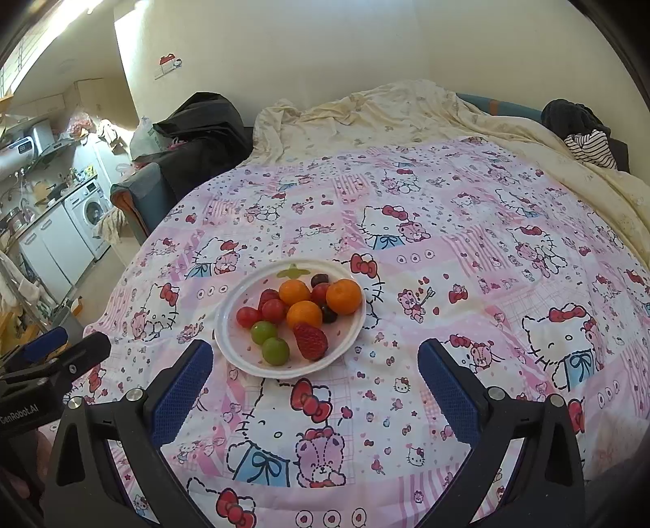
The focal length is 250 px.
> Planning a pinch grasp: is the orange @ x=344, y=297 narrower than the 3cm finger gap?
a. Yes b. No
b.
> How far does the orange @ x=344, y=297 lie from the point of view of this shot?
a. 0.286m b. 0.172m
a.
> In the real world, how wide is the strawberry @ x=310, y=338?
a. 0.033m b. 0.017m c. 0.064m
a.
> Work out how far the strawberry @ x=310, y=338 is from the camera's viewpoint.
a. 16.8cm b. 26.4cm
b.
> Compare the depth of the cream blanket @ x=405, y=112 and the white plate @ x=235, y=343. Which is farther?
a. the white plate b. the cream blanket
b.
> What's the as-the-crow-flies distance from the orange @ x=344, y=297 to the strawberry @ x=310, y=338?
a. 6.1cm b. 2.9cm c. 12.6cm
a.
